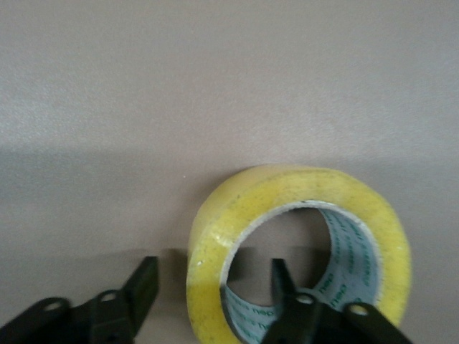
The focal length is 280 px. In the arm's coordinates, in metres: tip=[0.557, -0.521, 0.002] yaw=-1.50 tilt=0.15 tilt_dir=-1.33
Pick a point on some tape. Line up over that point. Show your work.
Tape: at (368, 269)
Where the gripper would land: (214, 280)
Offset right in the image ≈ 0.076 m
Offset up in the image ≈ 0.015 m
Image right, in the arm's axes = (cos(yaw), sin(yaw)) = (cos(-1.50), sin(-1.50)) = (0.071, -0.997)
Image up, in the arm's axes = (-sin(yaw), cos(yaw)) = (0.997, 0.071)
Move = offset right × image right + offset up × image up = 0.076 × (0.071, -0.997) + 0.015 × (0.997, 0.071) = (0.020, -0.075) m
Goal = tip + move = (0.557, -0.521) + (0.020, -0.075) = (0.577, -0.596) m
Distance to move = √(0.020² + (-0.075)²) = 0.078 m
Already lined up (within 0.02 m)? 0.078 ≥ 0.02, so no
